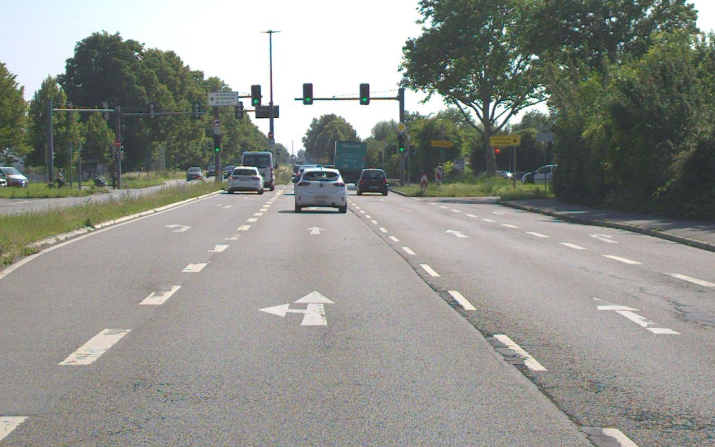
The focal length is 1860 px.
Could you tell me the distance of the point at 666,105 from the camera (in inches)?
2370

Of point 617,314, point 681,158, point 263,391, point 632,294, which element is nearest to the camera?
point 263,391

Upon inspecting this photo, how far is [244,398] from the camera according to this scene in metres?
12.5

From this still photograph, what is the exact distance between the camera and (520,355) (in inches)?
605

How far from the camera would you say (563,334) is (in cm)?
1727

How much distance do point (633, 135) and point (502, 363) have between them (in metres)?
52.5

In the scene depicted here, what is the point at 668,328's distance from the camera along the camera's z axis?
715 inches

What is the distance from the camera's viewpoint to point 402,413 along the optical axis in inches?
469

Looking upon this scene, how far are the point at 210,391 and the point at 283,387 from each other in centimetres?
53

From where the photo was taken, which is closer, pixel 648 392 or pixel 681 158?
pixel 648 392

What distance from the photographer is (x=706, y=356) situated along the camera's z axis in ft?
51.9

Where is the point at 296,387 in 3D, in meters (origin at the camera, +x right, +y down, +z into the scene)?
(-0.43, 1.15, 13.14)

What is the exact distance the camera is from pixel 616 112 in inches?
2621

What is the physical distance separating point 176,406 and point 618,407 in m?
2.90

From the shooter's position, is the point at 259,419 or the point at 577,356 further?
the point at 577,356

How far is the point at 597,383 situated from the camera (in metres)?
13.6

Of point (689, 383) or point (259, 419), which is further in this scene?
point (689, 383)

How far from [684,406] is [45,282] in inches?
485

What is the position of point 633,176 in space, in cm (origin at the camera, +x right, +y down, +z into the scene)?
(1021, -171, 6895)

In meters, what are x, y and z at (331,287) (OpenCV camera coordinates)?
(-0.31, 0.78, 22.86)

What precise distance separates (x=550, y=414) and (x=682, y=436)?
1.12m

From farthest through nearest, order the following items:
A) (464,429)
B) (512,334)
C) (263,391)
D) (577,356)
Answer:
(512,334), (577,356), (263,391), (464,429)

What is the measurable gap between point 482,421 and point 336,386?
74.5 inches
